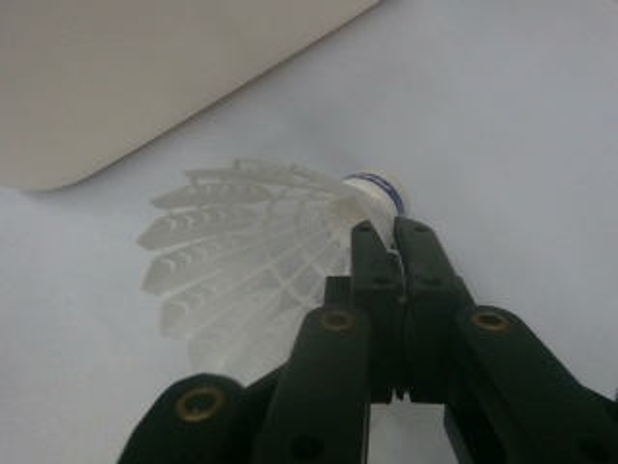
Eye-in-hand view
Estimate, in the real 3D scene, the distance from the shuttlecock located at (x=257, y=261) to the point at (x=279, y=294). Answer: About 0.015 m apart.
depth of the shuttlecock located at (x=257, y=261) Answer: Around 0.164 m.
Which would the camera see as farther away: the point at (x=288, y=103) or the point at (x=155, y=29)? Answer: The point at (x=288, y=103), it's more distant.
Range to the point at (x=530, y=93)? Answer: It's 0.212 m away.
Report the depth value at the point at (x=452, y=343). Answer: I'd say 0.073 m.
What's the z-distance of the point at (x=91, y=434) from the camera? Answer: That's 0.153 m.
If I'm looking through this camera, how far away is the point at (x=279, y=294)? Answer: Looks like 0.162 m.
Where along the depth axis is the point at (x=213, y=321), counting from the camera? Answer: The camera is 0.161 m from the point at (x=213, y=321).
